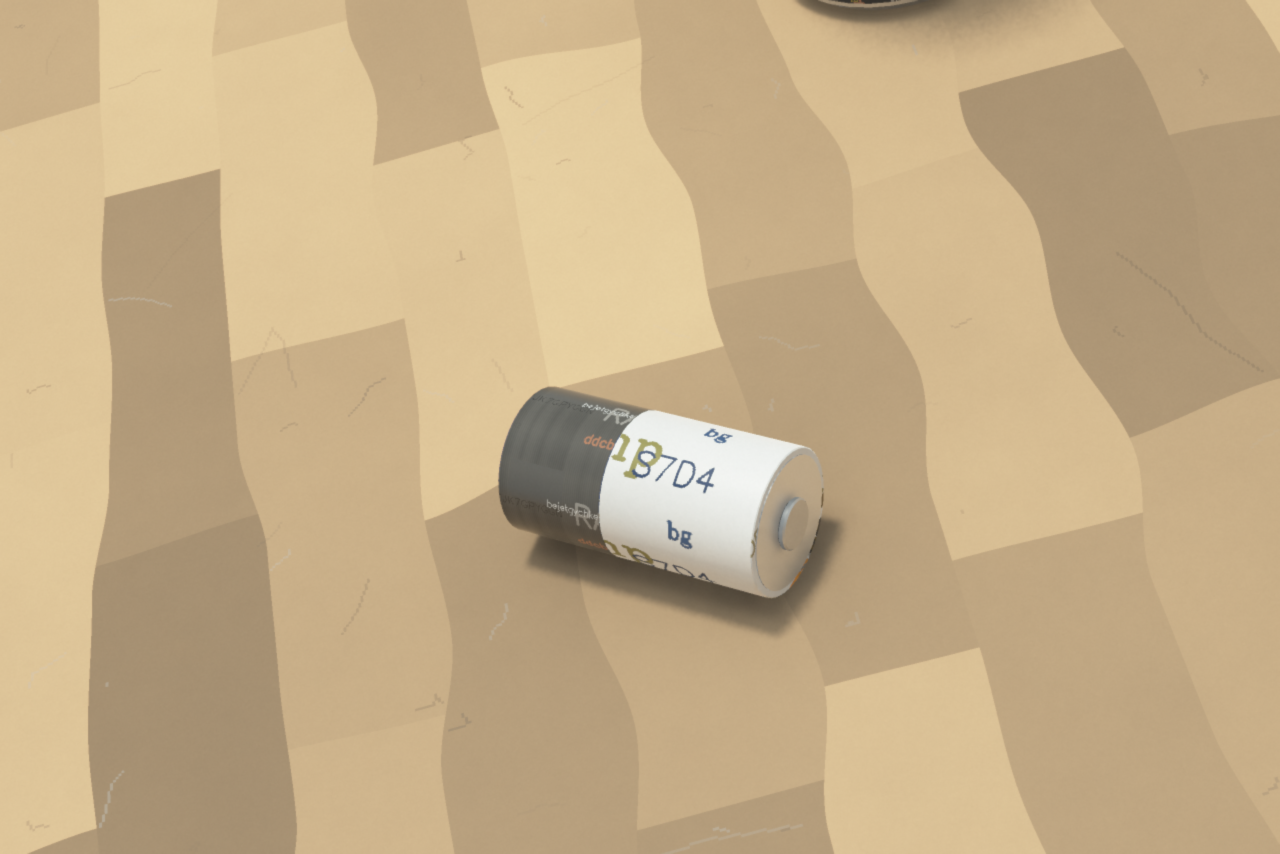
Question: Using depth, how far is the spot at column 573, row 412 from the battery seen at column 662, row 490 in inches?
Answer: Around 1.0 inches.

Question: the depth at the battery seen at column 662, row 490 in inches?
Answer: Around 16.6 inches.

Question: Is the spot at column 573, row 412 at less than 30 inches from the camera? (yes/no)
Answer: Yes.

